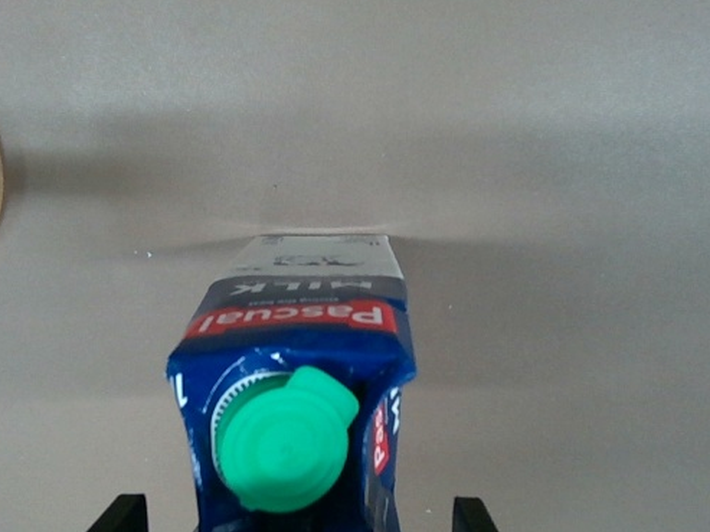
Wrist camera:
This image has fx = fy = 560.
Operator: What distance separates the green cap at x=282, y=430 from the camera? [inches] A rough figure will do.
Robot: 5in
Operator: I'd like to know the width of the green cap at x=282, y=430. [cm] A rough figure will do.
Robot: 3cm
